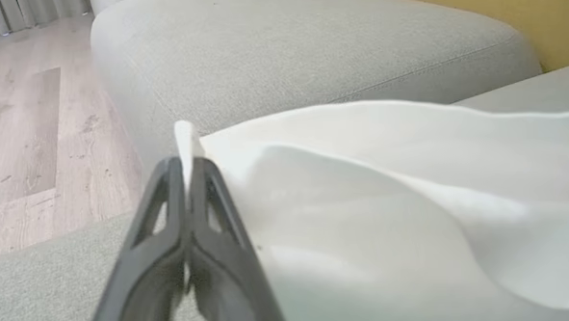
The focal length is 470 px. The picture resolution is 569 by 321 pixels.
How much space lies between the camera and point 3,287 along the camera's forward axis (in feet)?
1.05

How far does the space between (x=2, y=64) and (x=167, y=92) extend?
2.11 m

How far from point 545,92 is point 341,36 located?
306mm

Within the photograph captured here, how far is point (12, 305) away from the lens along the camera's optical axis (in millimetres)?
298

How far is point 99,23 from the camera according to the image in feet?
4.21

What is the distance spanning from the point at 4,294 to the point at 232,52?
51.8 cm

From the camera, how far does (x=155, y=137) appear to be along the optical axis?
0.69m

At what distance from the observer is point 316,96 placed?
61.8 centimetres

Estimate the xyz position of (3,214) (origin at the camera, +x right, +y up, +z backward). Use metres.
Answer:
(-0.684, -0.137, -1.050)

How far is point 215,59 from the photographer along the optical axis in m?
0.73

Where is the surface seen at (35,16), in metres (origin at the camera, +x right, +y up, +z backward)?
(-1.788, 1.044, -3.077)

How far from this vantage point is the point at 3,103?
1.75 metres

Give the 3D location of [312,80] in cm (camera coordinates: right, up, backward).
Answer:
(3.5, 10.6, -63.6)

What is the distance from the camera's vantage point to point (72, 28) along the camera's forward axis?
279.6 cm

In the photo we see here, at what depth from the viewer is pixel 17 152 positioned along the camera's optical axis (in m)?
1.34

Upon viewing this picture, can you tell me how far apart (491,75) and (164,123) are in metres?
0.46
